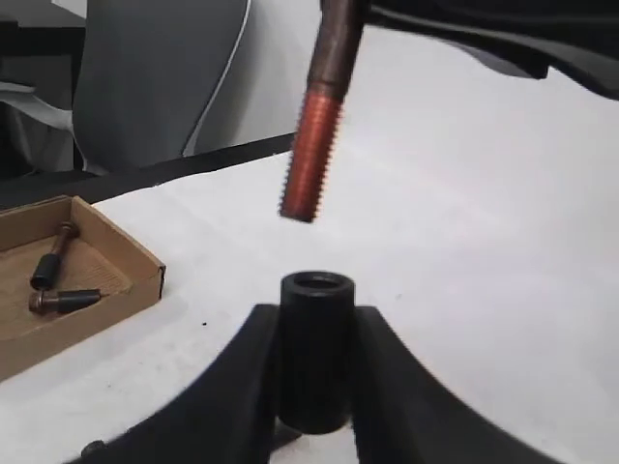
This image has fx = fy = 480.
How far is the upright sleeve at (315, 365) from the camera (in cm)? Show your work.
Physical size: about 3.7 cm
Edge pixels: (314, 434), (318, 271)
Size in the image = sqrt((318 - 314)^2 + (434 - 271)^2) = 163 px
Distance from the camera = focal length * physical size / size in the image = 480 * 3.7 / 163 = 10.9 cm
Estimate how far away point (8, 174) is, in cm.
189.5
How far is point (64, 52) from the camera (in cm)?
128.8
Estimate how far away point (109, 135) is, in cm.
113.9
